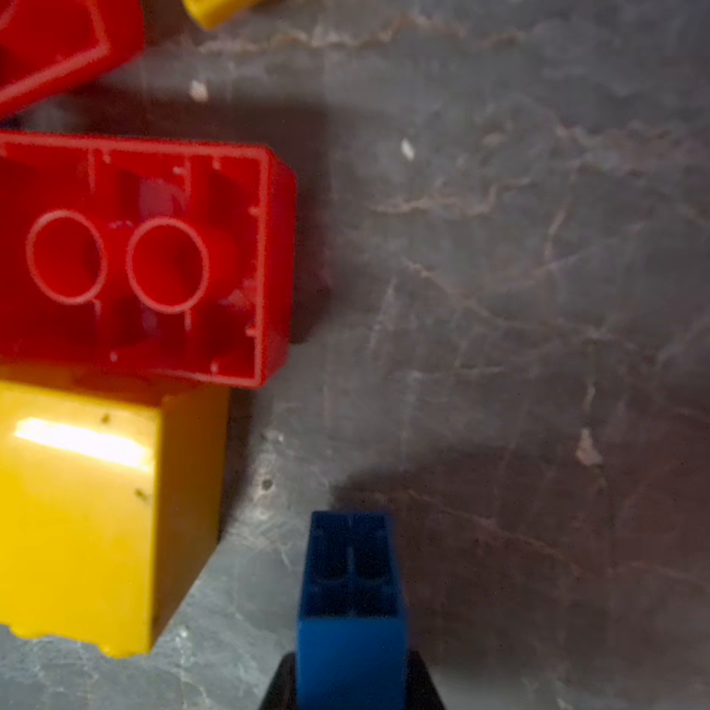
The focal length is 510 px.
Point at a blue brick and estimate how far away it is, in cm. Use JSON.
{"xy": [355, 611], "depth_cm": 7.9}
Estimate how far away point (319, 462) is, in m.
0.104
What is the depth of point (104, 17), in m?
0.068
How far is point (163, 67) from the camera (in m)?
0.090
